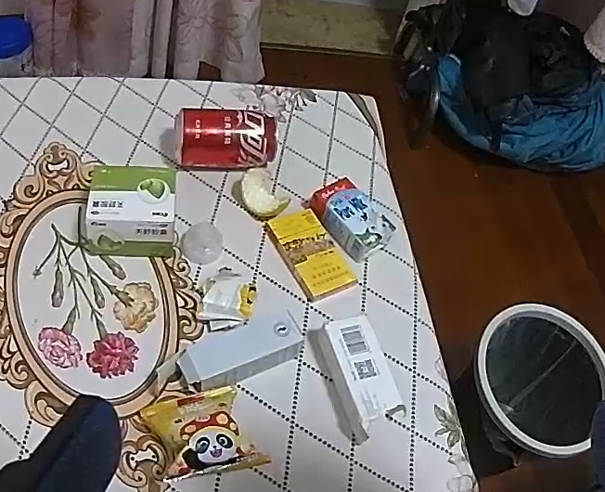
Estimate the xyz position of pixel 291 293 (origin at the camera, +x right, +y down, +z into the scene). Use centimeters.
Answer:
(-1.1, 4.7, 56.5)

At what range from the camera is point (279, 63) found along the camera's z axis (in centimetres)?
147.9

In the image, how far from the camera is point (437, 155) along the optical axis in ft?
4.551

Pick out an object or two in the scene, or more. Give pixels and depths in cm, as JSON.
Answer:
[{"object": "panda snack bag", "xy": [207, 433], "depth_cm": 41.7}, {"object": "white-rimmed bin", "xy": [546, 378], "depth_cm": 88.8}, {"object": "yellow box", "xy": [311, 254], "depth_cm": 58.2}, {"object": "red cola can", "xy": [227, 138], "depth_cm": 59.9}, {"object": "milk carton", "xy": [353, 217], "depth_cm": 59.7}, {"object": "green-white box", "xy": [130, 211], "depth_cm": 51.2}]

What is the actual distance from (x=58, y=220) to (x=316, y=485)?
364 millimetres

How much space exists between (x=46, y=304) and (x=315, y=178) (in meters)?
0.332

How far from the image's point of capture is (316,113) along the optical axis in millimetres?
729

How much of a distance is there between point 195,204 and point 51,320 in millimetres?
198

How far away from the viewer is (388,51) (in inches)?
63.97

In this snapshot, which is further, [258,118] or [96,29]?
[96,29]

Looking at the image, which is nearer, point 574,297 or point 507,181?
point 574,297

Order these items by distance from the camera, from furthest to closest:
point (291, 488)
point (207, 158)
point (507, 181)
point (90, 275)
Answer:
point (507, 181) → point (207, 158) → point (90, 275) → point (291, 488)

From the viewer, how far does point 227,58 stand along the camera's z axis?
1.344 m

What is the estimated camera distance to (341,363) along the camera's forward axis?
0.494m

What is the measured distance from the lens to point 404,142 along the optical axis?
138.7cm

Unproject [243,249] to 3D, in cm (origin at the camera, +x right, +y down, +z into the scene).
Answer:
(-6.1, 0.3, 58.5)

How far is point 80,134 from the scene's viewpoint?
63.0cm

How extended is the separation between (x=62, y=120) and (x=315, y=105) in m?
0.326
